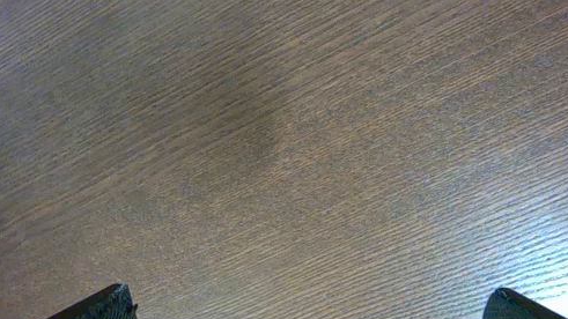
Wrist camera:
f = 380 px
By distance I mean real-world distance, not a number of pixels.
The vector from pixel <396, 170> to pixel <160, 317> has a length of 170 mm.
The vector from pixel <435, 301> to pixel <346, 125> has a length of 109 mm.
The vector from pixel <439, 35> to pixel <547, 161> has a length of 88 mm.
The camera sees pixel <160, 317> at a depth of 236 mm.
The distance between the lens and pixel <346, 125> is 211 mm.
